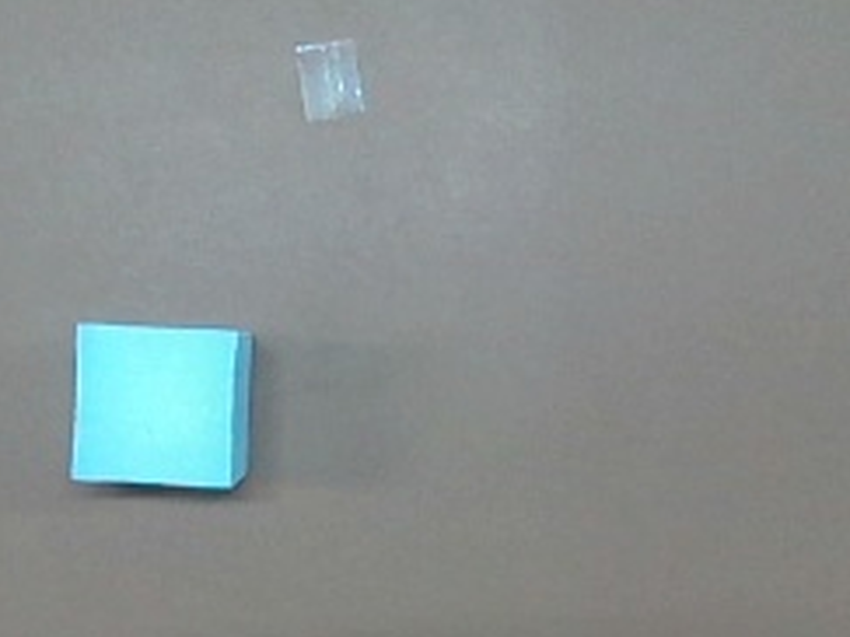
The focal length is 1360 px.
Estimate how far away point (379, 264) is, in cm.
56.2
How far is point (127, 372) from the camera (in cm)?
52.5
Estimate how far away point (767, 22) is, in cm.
54.9
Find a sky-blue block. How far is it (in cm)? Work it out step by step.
Pixel: (159, 386)
Opposite edges: (73, 402), (245, 409)
Size in the image = √((245 − 73)² + (409 − 402)²) = 172 px
Real size ≈ 6.7 cm
Distance = focal length × real size ÷ size in the image = 1360 × 6.7 ÷ 172 = 53.0 cm
